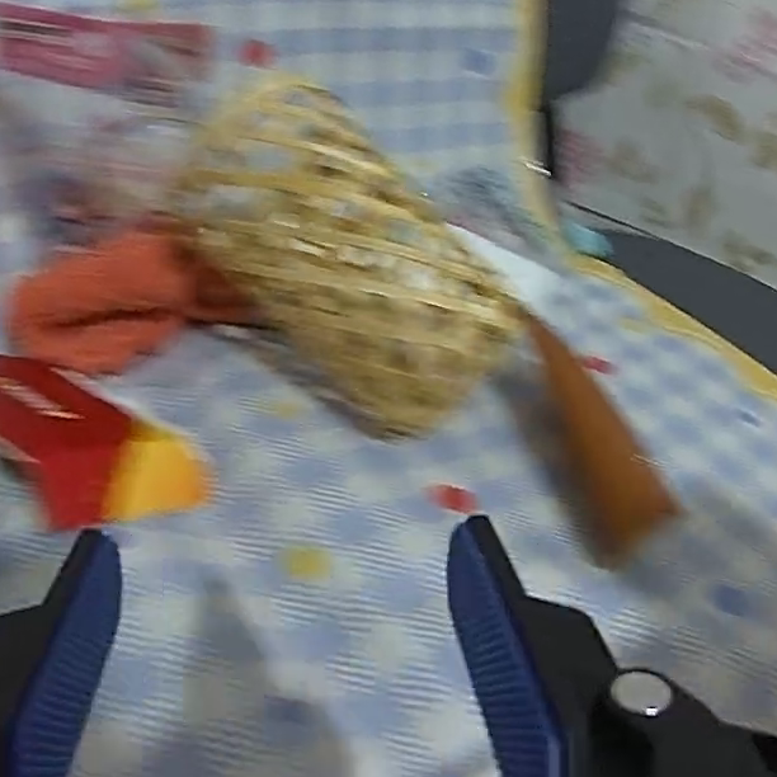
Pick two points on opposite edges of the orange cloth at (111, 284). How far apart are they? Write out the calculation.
Actual size ~ 5.6 cm
Edges: (94, 242), (142, 357)
Apparent size = sqrt((142 - 94)**2 + (357 - 242)**2) = 125 px
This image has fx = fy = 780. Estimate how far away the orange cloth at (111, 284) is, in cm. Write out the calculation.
Depth = focal length * actual size / apparent size = 780 * 5.6 / 125 = 34.9 cm
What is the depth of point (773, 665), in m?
0.214
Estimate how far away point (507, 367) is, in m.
0.363
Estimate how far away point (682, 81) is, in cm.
58.2
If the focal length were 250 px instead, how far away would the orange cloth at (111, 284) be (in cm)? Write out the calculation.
Depth = focal length * actual size / apparent size = 250 * 5.6 / 125 = 11.2 cm
